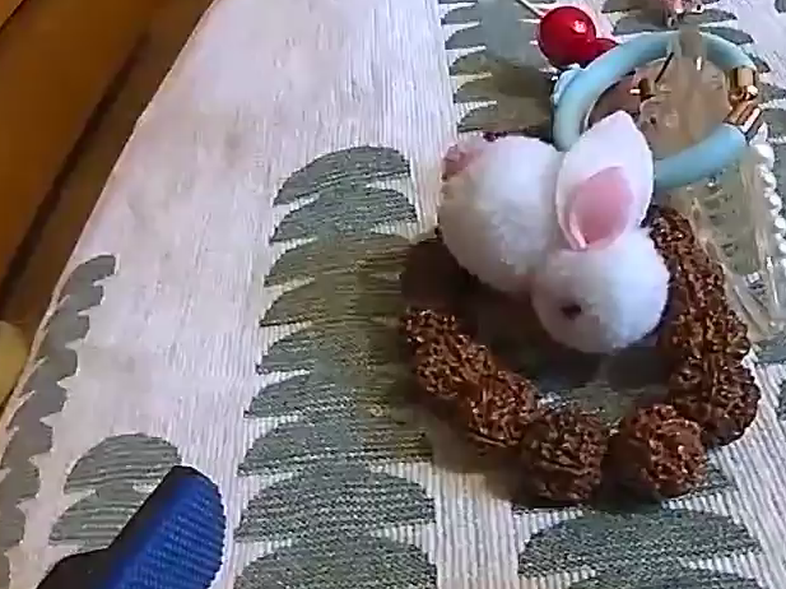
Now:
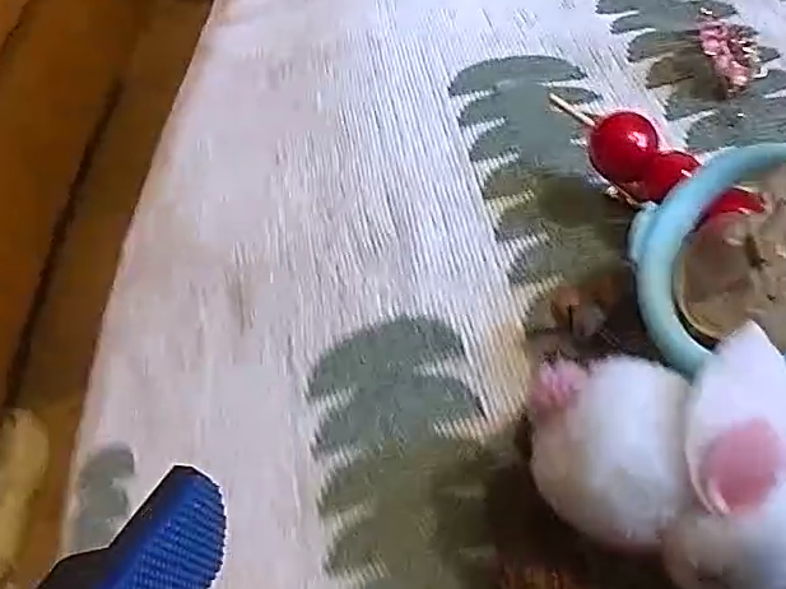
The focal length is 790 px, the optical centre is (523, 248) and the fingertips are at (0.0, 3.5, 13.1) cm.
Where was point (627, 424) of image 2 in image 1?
[513, 174]
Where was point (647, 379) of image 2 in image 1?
[536, 147]
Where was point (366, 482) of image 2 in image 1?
[309, 262]
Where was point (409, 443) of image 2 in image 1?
[351, 236]
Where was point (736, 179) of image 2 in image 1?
[649, 55]
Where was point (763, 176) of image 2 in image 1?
[670, 53]
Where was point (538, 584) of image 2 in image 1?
[430, 322]
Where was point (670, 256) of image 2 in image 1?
[585, 102]
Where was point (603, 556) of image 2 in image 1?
[487, 302]
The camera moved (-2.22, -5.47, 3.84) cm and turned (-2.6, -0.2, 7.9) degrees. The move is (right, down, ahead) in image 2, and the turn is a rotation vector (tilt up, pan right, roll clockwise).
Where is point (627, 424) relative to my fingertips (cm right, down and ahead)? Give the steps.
In image 1: (513, 174)
Lens distortion: small
Without the rotation = (513, 174) rotated by (2.6, 0.2, -7.9) degrees = (503, 140)
Disparity in y = 140 - 424 = -284 px
Pixels from centre = 140 - 248 = -108 px
Depth = (focal length * move down - pixels from centre * move ahead) / disparity = (790 * (-5.47) - (-108) * 3.84) / (-284) = (-4321.3 - (-414.72)) / (-284) = -3906.58 / (-284) = 13.8 cm
Right of the camera = (x - centre x) * depth / focal length = (627 - 523) * 13.8 / 790 = 1.8 cm
Down from the camera = (y - centre y) * depth / focal length = (424 - 248) * 13.8 / 790 = 3.1 cm
Offset = (right, down, depth) - fingertips = (1.8, 3.1, 13.8) - (0.0, 3.5, 13.1) = (1.8, -0.4, 0.7) cm
Between the fingers? maybe
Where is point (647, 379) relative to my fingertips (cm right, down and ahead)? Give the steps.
In image 1: (536, 147)
Lens distortion: small
Without the rotation = (536, 147) rotated by (2.6, 0.2, -7.9) degrees = (522, 109)
Disparity in y = 109 - 379 = -270 px
Pixels from centre = 109 - 248 = -139 px
Depth = (focal length * move down - pixels from centre * move ahead) / disparity = (790 * (-5.47) - (-139) * 3.84) / (-270) = (-4321.3 - (-533.76)) / (-270) = -3787.54 / (-270) = 14.0 cm
Right of the camera = (x - centre x) * depth / focal length = (647 - 523) * 14.0 / 790 = 2.2 cm
Down from the camera = (y - centre y) * depth / focal length = (379 - 248) * 14.0 / 790 = 2.3 cm
Offset = (right, down, depth) - fingertips = (2.2, 2.3, 14.0) - (0.0, 3.5, 13.1) = (2.2, -1.2, 0.9) cm
Between the fingers? maybe
